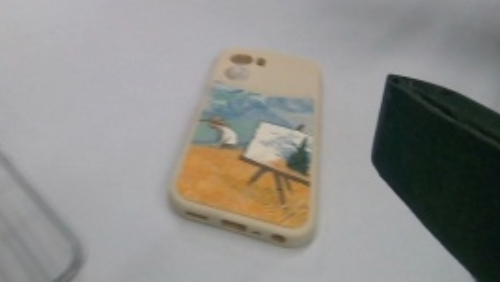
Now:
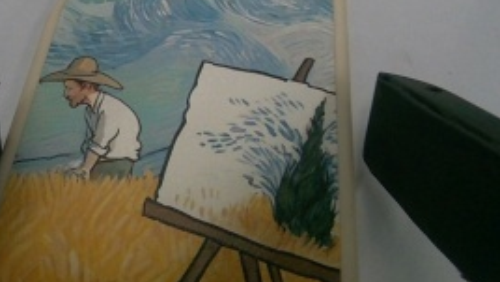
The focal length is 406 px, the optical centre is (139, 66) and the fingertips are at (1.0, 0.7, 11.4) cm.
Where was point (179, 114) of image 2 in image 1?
[252, 134]
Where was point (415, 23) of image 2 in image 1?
[354, 125]
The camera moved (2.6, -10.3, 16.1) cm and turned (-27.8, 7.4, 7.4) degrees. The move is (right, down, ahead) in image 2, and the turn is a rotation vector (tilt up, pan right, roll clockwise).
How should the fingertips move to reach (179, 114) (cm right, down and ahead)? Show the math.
Same point in image 1: (252, 134)
Lens distortion: small
Without the rotation = (252, 134) rotated by (27.8, -7.4, -7.4) degrees = (195, -79)
Shift in y = -79 - 114 = -193 px
Pixels from centre = -79 - 66 = -145 px
Depth = (focal length × move down - pixels from centre × move ahead) / shift = (406 × (-10.3) - (-145) × 16.1) / (-193) = (-4181.8 - (-2334.5)) / (-193) = -1847.3 / (-193) = 9.6 cm
Right of the camera = (x - centre x) × depth / focal length = (179 - 139) × 9.6 / 406 = 0.9 cm
Down from the camera = (y - centre y) × depth / focal length = (114 - 66) × 9.6 / 406 = 1.1 cm
From the fingertips = (right, down, depth) - fingertips = (0.9, 1.1, 9.6) - (1.0, 0.7, 11.4) = (-0.1, 0.4, -1.8) cm
Would the fingertips close on that exact spot? yes
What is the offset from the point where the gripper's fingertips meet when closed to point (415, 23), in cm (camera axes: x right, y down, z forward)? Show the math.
Same point in image 1: (354, 125)
Lens distortion: small
Without the rotation = (354, 125) rotated by (27.8, -7.4, -7.4) degrees = (294, -101)
Shift in y = -101 - 23 = -124 px
Pixels from centre = -101 - 66 = -167 px
Depth = (focal length × move down - pixels from centre × move ahead) / shift = (406 × (-10.3) - (-167) × 16.1) / (-124) = (-4181.8 - (-2688.7)) / (-124) = -1493.1 / (-124) = 12.0 cm
Right of the camera = (x - centre x) × depth / focal length = (415 - 139) × 12.0 / 406 = 8.2 cm
Down from the camera = (y - centre y) × depth / focal length = (23 - 66) × 12.0 / 406 = -1.3 cm
From the fingertips = (right, down, depth) - fingertips = (8.2, -1.3, 12.0) - (1.0, 0.7, 11.4) = (7.2, -2.0, 0.6) cm
Would the fingertips close on that exact spot? no
